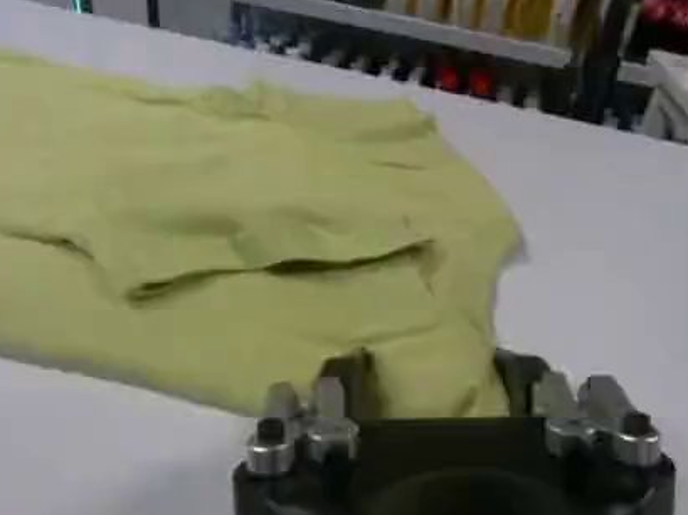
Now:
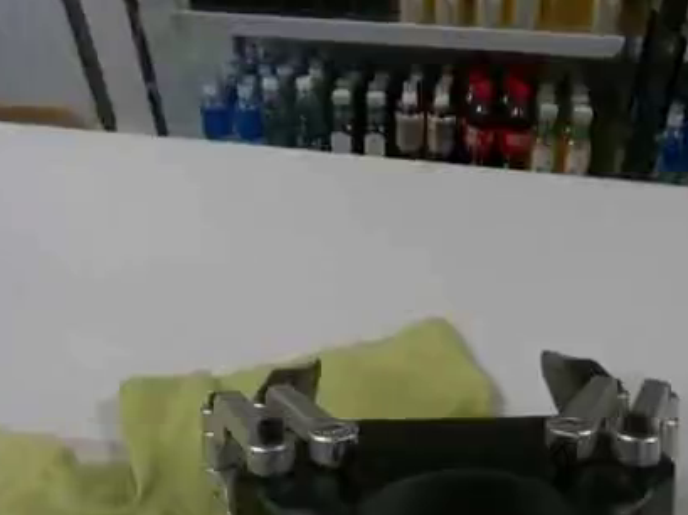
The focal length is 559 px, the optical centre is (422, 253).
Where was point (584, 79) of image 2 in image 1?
[538, 88]
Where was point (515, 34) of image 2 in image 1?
[483, 36]
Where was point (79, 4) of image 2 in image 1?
out of view
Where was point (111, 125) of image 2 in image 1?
hidden
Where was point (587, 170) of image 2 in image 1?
hidden
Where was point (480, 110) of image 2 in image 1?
hidden
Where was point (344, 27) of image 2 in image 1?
[335, 8]
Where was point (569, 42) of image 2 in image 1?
[526, 49]
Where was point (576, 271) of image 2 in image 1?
[485, 146]
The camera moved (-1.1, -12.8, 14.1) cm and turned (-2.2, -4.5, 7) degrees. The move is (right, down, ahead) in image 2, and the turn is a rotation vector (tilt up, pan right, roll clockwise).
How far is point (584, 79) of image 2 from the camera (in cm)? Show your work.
Same point in image 1: (538, 88)
Lens distortion: small
With the camera's turn undone = (538, 88) rotated by (2.2, 4.5, -7) degrees = (563, 45)
Disparity in y = 45 - 79 = -34 px
Pixels from centre = 45 - 253 = -208 px
Depth = (focal length * move down - pixels from centre * move ahead) / disparity = (559 * (-12.8) - (-208) * 14.1) / (-34) = (-7155.2 - (-2932.8)) / (-34) = -4222.4 / (-34) = 124.2 cm
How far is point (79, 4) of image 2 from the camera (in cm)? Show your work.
Same point in image 1: out of view, so can't triangulate
Depth by eye: about 169.1 cm
